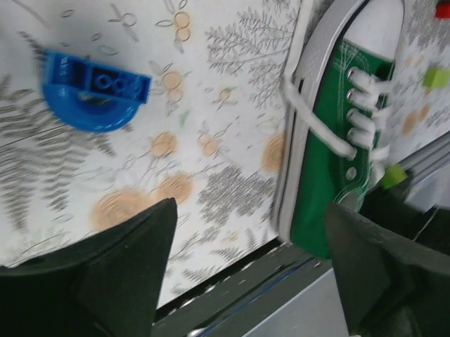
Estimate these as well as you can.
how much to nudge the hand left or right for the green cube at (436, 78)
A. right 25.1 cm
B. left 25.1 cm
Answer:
A. right 25.1 cm
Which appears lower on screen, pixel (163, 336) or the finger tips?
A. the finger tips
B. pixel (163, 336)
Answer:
B. pixel (163, 336)
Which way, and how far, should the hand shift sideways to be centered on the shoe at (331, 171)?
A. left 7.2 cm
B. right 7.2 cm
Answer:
B. right 7.2 cm
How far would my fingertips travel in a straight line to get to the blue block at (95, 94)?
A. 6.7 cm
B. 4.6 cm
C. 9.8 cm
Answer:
C. 9.8 cm
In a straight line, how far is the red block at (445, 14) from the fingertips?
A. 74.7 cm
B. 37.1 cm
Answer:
B. 37.1 cm
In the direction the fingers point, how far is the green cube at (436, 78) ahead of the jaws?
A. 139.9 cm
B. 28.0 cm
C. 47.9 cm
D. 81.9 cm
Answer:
B. 28.0 cm
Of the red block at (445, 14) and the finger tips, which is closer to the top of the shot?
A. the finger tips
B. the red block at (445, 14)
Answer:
B. the red block at (445, 14)
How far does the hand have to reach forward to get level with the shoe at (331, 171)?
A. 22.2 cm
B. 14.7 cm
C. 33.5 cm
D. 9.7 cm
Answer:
D. 9.7 cm
